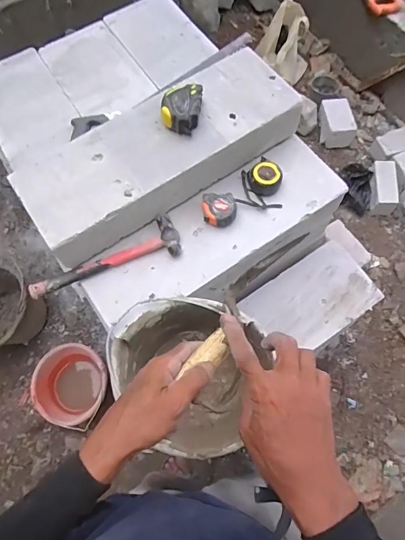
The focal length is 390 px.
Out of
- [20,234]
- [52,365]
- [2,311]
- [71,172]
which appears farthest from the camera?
[20,234]

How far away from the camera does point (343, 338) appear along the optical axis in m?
1.326

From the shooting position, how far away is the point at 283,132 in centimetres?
81.2

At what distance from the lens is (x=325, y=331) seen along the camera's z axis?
35.94 inches

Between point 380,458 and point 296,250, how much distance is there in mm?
767

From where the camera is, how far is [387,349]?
4.322ft

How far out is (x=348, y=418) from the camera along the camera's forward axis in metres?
1.272

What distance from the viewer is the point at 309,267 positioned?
954 millimetres

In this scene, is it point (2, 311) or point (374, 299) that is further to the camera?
point (2, 311)

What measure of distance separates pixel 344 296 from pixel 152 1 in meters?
0.874

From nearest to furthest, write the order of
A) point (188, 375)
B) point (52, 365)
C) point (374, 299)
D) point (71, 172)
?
point (188, 375) → point (71, 172) → point (374, 299) → point (52, 365)

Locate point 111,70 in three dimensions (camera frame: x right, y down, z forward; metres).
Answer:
(-0.214, -0.468, 0.922)

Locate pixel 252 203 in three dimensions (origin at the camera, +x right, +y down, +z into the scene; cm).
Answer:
(10.2, -13.6, 80.2)

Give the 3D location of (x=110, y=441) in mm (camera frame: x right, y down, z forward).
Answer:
(-83, 155, 354)

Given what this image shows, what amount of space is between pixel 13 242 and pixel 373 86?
1529 mm

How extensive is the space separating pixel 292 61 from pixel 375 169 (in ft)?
1.831

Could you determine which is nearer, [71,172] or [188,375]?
[188,375]

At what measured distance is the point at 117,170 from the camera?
731 mm

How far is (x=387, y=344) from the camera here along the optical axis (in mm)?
1322

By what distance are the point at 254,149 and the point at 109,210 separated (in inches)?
12.53

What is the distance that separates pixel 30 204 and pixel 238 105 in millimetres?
436

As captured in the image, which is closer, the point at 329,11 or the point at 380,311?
the point at 380,311

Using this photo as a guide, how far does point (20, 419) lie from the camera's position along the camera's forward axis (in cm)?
127.6
